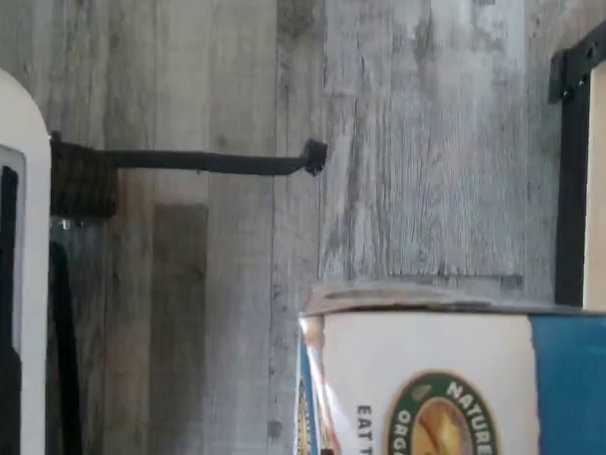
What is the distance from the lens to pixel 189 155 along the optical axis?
0.615m

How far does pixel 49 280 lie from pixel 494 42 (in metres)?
0.500

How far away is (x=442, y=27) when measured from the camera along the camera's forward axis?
0.607 metres

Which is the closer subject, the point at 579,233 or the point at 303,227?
the point at 579,233

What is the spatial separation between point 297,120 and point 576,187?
0.891 ft

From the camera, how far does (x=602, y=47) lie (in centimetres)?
48.7

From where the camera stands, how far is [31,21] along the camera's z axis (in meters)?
0.631

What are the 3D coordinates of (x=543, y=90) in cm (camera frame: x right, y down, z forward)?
(23.9, -13.6, 59.9)

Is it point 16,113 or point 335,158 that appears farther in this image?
point 335,158

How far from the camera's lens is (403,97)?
60.5 centimetres

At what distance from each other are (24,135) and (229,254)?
0.913 feet

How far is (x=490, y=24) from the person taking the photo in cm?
60.5

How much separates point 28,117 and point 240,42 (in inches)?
11.65

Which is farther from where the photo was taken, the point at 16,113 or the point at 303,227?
the point at 303,227

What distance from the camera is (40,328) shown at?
1.213 ft

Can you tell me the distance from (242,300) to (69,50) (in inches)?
12.23

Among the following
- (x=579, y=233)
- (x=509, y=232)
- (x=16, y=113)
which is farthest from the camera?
(x=509, y=232)

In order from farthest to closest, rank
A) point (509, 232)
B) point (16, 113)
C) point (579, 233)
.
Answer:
point (509, 232) > point (579, 233) > point (16, 113)

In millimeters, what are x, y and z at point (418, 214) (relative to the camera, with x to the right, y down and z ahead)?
(115, -13, 597)

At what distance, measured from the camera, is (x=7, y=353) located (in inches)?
13.05

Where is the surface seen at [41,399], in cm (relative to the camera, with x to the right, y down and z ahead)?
(-16.0, 10.6, 37.1)

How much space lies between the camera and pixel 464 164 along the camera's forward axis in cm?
59.8

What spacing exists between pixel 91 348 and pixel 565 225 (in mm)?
479
